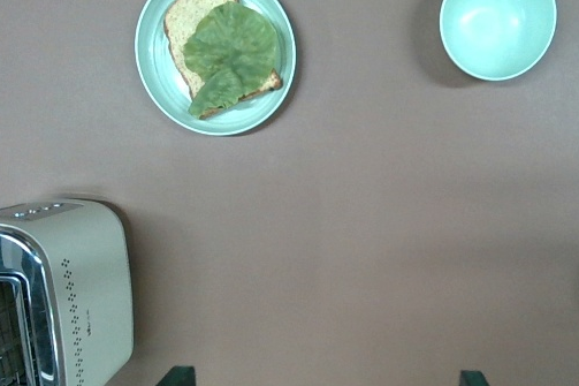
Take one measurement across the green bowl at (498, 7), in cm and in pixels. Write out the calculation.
Actual size ≈ 13.6 cm
Opposite edges: (440, 18), (556, 18)
Apparent size = 556 − 440 = 116 px
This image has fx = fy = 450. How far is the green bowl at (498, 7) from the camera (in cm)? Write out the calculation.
Distance from the camera = focal length × actual size ÷ apparent size = 450 × 13.6 ÷ 116 = 52.8 cm
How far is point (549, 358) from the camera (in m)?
0.66
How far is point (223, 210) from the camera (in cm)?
61.5
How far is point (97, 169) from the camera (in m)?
0.60
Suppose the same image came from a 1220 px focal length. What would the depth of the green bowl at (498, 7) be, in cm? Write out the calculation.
Distance from the camera = focal length × actual size ÷ apparent size = 1220 × 13.6 ÷ 116 = 143.0 cm
